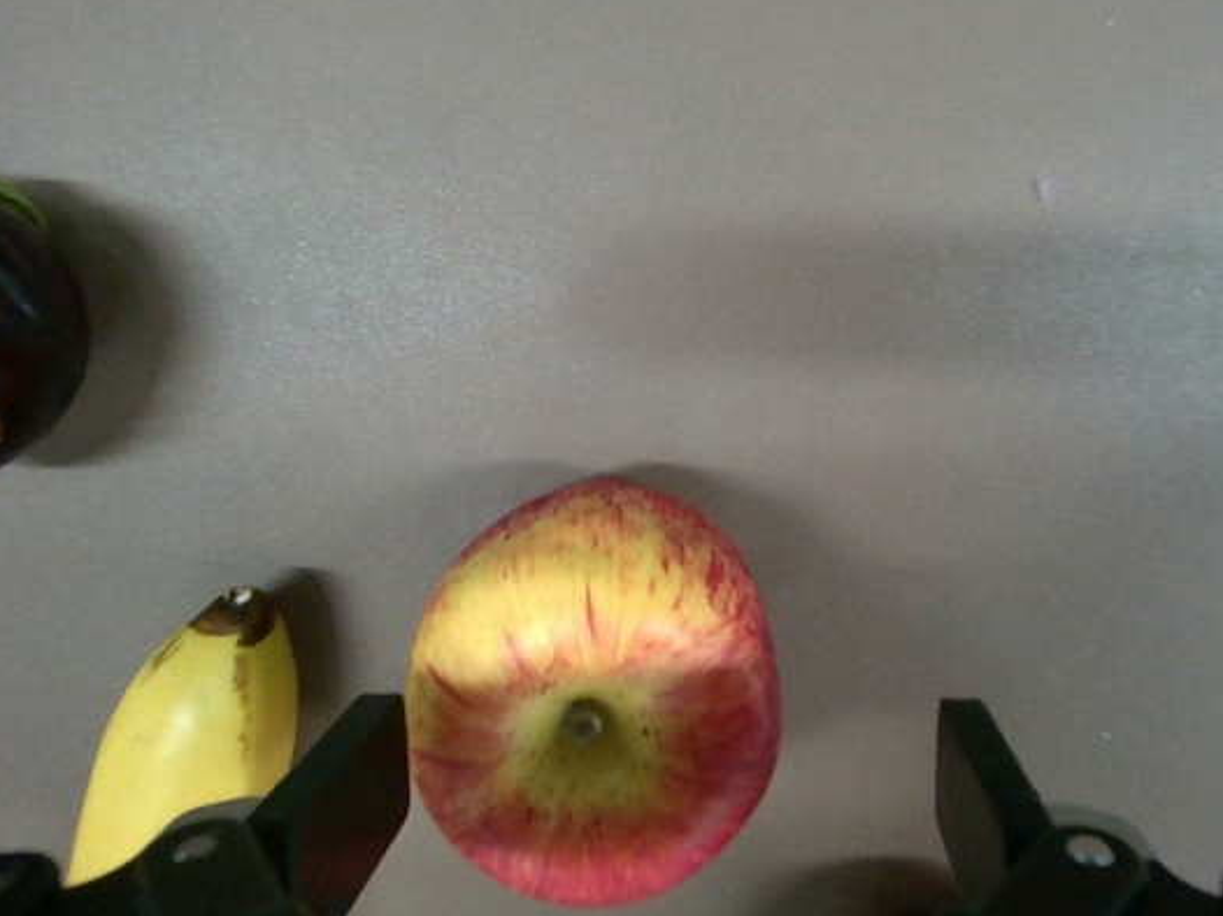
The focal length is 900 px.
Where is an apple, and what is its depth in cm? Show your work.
Position in the image: (594, 691)
Edges: (592, 480), (592, 905)
Size in pixels = 905 − 480 = 425 px
Physical size ≈ 7.6 cm
Distance from the camera = focal length × physical size / size in pixels = 900 × 7.6 / 425 = 16.1 cm
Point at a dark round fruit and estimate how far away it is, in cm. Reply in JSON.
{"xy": [12, 340], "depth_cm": 16.6}
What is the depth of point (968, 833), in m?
0.13
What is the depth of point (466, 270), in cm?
20.3
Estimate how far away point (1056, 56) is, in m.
0.20
